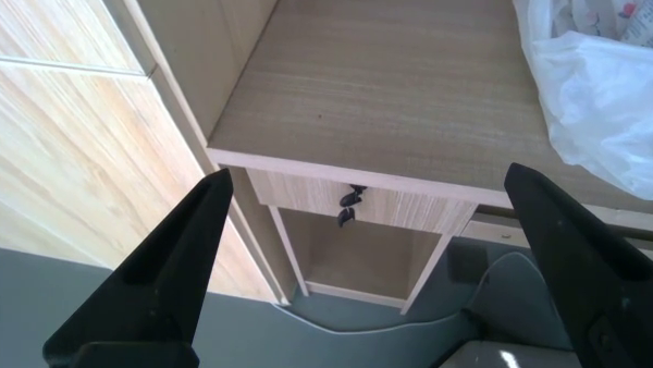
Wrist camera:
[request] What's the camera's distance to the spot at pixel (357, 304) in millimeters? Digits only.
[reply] 976
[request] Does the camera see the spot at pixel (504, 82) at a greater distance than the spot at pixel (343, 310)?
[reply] no
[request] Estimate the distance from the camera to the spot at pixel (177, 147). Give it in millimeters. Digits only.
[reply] 391
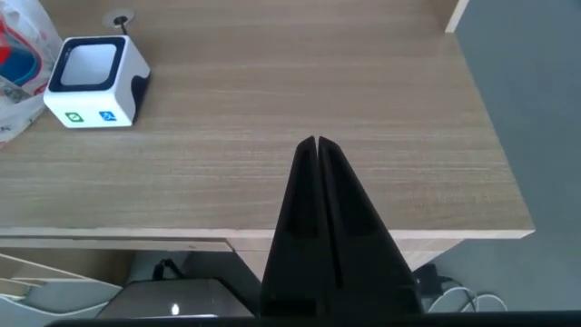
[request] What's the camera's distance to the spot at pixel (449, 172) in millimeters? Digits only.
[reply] 373
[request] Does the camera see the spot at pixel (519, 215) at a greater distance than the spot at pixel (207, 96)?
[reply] no
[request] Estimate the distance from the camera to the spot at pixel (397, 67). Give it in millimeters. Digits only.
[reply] 463
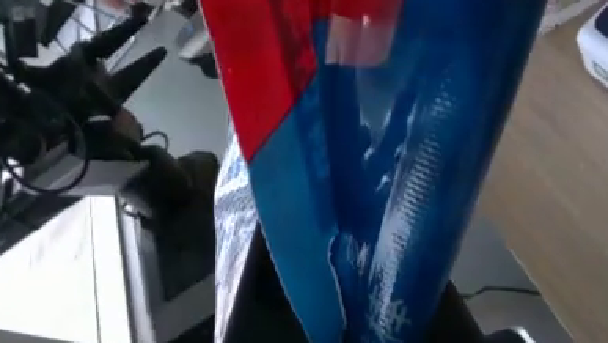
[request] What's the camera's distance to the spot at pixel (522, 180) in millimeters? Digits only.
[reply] 453
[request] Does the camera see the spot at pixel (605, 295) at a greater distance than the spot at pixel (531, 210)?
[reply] no
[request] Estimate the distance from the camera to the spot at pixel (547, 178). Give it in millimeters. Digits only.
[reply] 439
